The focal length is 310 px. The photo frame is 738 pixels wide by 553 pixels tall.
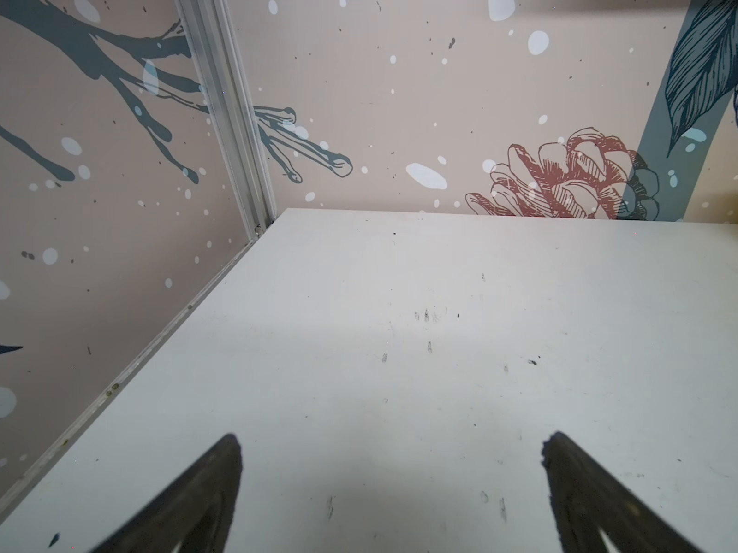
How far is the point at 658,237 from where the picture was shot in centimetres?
37.1

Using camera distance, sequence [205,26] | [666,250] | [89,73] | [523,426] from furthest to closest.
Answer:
1. [205,26]
2. [666,250]
3. [89,73]
4. [523,426]

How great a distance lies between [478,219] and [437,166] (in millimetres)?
95

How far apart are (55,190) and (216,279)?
0.202m

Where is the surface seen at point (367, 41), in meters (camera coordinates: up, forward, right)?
(0.276, 0.384, 0.000)

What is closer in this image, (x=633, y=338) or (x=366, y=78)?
(x=633, y=338)

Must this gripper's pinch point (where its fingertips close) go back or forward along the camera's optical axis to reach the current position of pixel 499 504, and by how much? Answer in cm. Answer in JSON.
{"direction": "forward", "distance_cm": 7.6}

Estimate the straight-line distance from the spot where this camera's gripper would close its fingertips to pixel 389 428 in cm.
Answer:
12.6

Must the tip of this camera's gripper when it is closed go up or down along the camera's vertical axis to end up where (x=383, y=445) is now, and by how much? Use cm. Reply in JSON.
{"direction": "down", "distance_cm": 5.3}

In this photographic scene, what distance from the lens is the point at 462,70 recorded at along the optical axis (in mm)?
381

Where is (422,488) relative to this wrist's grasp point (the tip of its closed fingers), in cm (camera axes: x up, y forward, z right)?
(-6.7, 8.7, 2.6)

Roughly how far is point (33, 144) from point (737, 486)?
524 millimetres

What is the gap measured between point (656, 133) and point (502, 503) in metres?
0.461

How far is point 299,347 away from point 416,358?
10.2 centimetres

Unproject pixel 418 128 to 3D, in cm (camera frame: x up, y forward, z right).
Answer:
(19.4, 42.6, 7.0)

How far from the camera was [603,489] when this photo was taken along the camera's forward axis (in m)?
0.067

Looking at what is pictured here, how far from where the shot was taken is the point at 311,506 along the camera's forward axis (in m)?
0.181

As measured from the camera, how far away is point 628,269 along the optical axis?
0.328 metres

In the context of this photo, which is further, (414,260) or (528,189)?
(528,189)

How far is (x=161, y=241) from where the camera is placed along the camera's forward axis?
0.372m

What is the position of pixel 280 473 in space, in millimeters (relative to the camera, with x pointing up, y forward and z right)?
(-112, 197, -53)

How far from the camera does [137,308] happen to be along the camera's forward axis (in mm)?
349

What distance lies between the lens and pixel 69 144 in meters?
0.280

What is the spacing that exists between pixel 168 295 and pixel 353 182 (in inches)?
11.09

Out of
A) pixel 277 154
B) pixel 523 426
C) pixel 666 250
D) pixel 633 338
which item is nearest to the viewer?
pixel 523 426

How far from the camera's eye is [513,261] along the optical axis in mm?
354

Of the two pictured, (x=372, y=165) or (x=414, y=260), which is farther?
(x=372, y=165)
